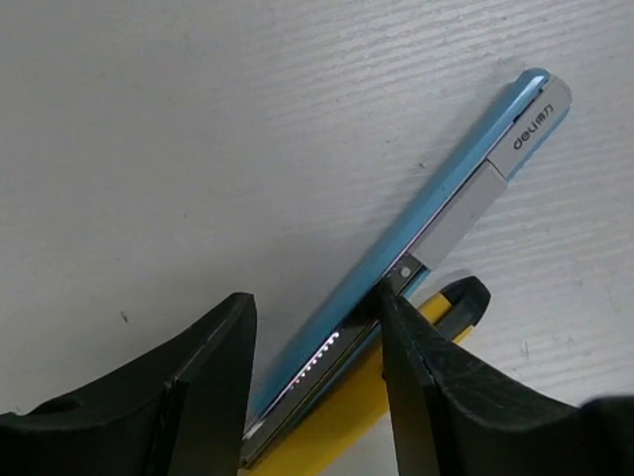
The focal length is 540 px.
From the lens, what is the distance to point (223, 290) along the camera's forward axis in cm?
15.6

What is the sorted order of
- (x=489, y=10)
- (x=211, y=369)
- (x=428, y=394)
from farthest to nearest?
(x=489, y=10) > (x=211, y=369) > (x=428, y=394)

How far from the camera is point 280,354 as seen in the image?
0.158m

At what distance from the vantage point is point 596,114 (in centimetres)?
15.0

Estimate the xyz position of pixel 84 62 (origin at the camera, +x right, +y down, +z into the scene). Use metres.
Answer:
(-0.064, -0.048, 0.150)

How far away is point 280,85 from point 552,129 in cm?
7.8

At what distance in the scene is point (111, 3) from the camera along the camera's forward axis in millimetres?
148

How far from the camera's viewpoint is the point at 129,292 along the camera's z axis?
157mm

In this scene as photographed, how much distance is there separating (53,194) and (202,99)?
0.165ft

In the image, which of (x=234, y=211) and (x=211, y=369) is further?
(x=234, y=211)

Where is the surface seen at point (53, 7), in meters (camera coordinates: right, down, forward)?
(-0.072, -0.063, 0.148)

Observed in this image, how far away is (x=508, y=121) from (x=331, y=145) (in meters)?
0.049

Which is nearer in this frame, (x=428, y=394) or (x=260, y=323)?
(x=428, y=394)

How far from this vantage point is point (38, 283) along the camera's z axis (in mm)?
157

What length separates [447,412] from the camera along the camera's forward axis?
69 mm

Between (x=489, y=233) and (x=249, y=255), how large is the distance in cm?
7.0

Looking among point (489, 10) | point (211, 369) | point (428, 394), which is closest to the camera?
point (428, 394)

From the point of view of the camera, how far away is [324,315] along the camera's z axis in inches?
6.07

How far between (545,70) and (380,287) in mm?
75

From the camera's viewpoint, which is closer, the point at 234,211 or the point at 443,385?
the point at 443,385

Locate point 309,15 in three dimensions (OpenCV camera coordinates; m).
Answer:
(-0.002, -0.061, 0.148)

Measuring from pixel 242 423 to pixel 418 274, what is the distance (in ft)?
0.206

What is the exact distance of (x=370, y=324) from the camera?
0.498 ft
